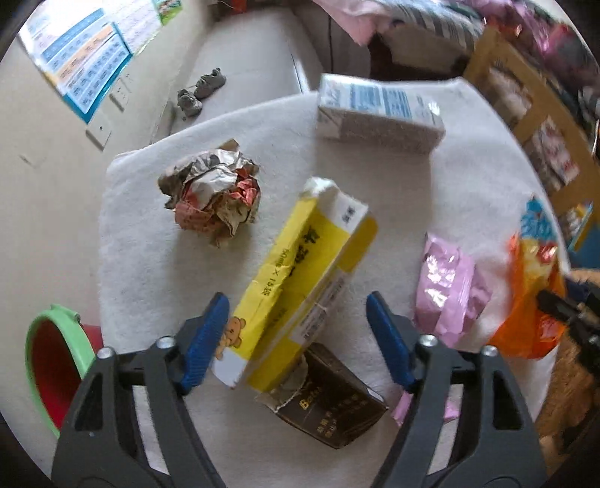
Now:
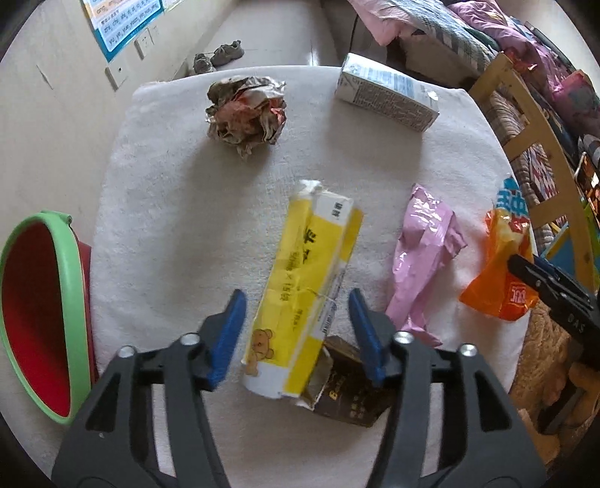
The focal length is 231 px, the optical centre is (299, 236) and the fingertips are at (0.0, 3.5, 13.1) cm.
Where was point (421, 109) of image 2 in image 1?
[423, 130]
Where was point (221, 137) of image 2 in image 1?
[191, 231]
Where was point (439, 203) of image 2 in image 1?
[458, 260]
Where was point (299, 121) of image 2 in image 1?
[280, 181]
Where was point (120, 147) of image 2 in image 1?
[104, 240]
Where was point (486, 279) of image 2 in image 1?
[514, 322]
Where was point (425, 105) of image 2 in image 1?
[427, 124]
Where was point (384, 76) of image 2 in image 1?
[370, 96]
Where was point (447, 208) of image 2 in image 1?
[468, 263]
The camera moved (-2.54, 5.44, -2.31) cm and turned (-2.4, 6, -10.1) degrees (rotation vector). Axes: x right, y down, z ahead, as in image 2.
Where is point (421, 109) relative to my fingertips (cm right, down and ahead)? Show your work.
Same point in image 1: (423, 130)
Lens distortion: too large to triangulate
Depth by eye ≈ 18.7 cm
Right of the camera ≈ 12.6 cm
Down from the camera ≈ -13.2 cm
Offset = (right, down, depth) - fingertips = (12.6, -13.2, 18.7) - (0.0, 3.5, 13.1) = (12.6, -16.7, 5.6) cm
Between the fingers? no
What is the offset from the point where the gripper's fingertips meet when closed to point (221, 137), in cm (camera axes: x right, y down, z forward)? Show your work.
Same point in image 1: (191, 231)
Lens distortion: too large to triangulate
Depth by eye ≈ 16.1 cm
Right of the camera ≈ -6.1 cm
Down from the camera ≈ -7.7 cm
Offset = (right, down, depth) - fingertips = (-6.1, -7.7, 16.1) - (0.0, 3.5, 13.1) = (-6.1, -11.2, 3.0) cm
Between the fingers? no
